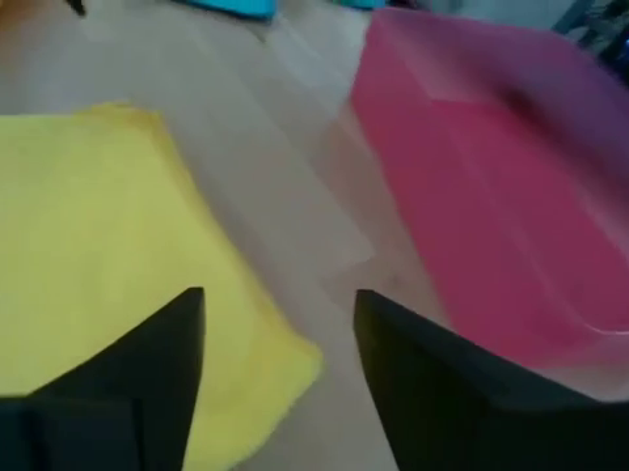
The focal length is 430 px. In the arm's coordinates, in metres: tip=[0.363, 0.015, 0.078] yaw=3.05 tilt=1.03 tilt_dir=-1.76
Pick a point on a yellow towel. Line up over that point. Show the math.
Yellow towel: pixel (32, 229)
Where the gripper would land: (248, 401)
Gap right in the image ≈ -0.104 m
Gap up in the image ≈ 0.072 m
Image right, in the arm's axes = (cos(yaw), sin(yaw)) = (cos(3.05), sin(3.05)) = (-0.996, 0.091)
Image up, in the arm's axes = (-sin(yaw), cos(yaw)) = (-0.091, -0.996)
Move = gap right × image right + gap up × image up = -0.104 × (-0.996, 0.091) + 0.072 × (-0.091, -0.996) = (0.097, -0.081) m
New position = tip + move = (0.363, 0.015) + (0.097, -0.081) = (0.460, -0.066) m
Length of the move = √(0.097² + (-0.081)²) = 0.126 m
Lined up before moving (within 0.02 m)? 0.126 ≥ 0.02, so no
